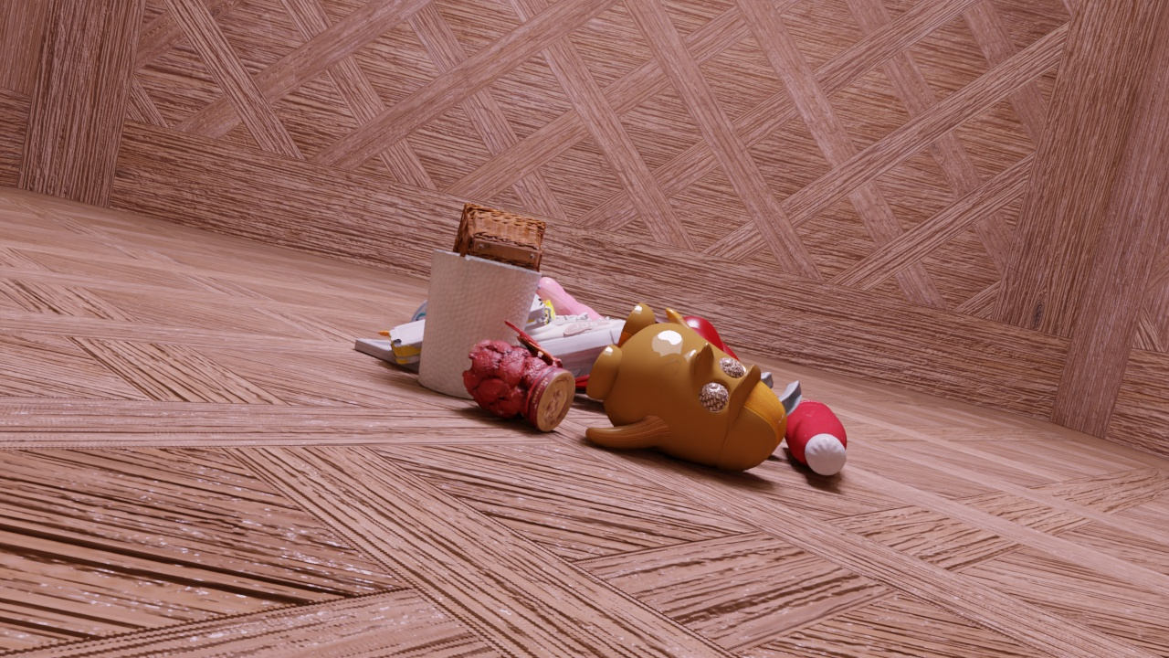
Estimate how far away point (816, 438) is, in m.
1.004
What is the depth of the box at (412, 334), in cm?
110.4
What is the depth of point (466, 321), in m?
0.948
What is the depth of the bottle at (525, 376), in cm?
91.1
